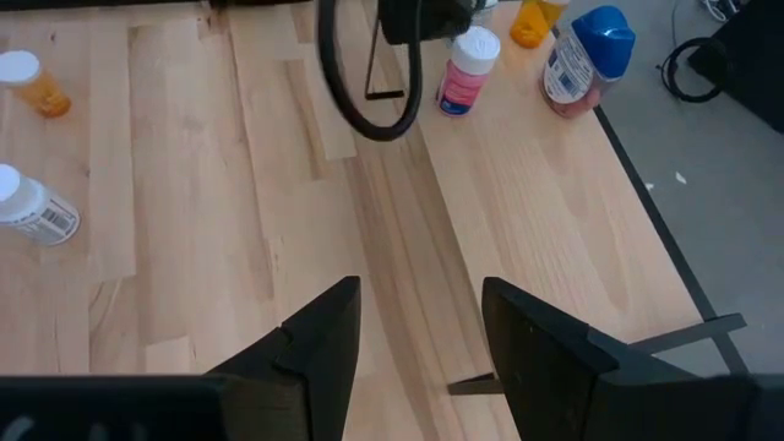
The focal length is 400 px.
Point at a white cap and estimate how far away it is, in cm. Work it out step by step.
Location: (478, 44)
Edge pixels: (464, 72), (486, 29)
Span in the image = √((486 − 464)² + (72 − 29)²) = 48 px
Real span ≈ 4.0 cm
Depth = focal length × real span / span in the image = 400 × 4.0 / 48 = 33.3 cm
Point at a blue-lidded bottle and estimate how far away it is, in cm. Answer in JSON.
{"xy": [589, 56], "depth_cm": 35.2}
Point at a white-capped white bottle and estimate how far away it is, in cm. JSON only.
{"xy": [37, 212], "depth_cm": 37.9}
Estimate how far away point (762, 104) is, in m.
1.795
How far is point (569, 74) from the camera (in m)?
0.376
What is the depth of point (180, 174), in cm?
48.0
